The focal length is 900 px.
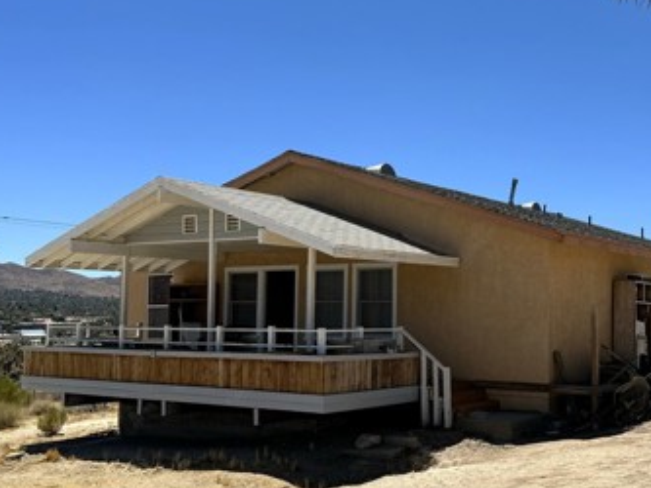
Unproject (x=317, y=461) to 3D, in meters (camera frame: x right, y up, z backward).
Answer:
(-0.11, -3.26, -13.42)

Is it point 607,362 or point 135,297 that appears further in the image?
point 135,297

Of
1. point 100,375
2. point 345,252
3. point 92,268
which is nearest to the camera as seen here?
point 345,252

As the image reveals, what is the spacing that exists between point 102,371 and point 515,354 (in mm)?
7369

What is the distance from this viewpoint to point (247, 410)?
16.1 m

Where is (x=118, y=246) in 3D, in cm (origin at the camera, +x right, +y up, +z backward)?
(-401, -7, -1826)

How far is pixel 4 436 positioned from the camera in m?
20.0

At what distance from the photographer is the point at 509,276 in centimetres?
1527

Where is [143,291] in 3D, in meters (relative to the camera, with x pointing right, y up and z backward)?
(-4.24, -1.15, -21.92)

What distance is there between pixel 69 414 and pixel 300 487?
14315mm

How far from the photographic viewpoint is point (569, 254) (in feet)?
50.8

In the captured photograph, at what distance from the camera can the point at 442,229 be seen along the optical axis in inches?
643

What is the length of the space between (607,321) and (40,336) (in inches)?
448

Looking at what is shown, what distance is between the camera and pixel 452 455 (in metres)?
13.1

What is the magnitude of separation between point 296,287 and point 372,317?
2054 mm

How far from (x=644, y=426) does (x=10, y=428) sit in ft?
48.3

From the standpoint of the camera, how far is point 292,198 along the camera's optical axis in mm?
19191

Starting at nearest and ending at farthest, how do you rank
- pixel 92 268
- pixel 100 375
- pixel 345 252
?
pixel 345 252, pixel 100 375, pixel 92 268

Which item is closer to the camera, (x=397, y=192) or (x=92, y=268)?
(x=397, y=192)

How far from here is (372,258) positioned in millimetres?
14353

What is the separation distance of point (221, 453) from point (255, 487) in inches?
96.8

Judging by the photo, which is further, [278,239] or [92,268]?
[92,268]

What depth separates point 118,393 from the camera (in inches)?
640
